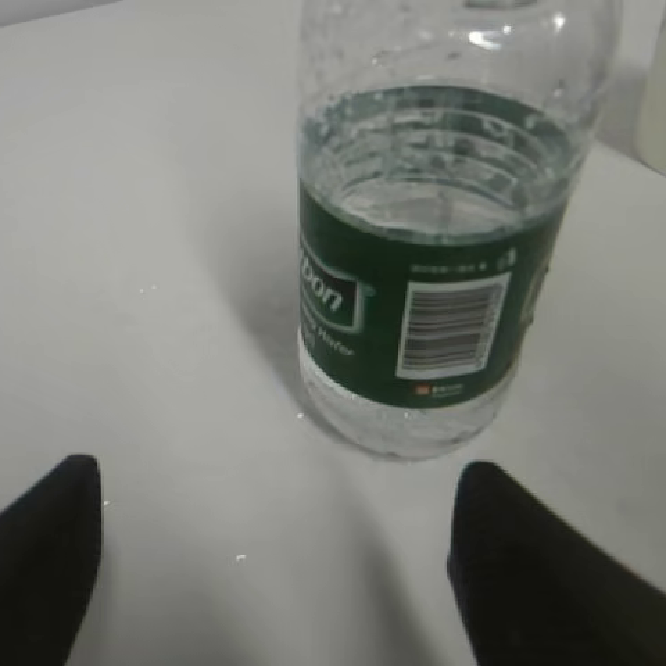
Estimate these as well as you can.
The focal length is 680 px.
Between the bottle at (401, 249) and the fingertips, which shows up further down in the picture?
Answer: the fingertips
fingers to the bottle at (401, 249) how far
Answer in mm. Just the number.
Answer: 49
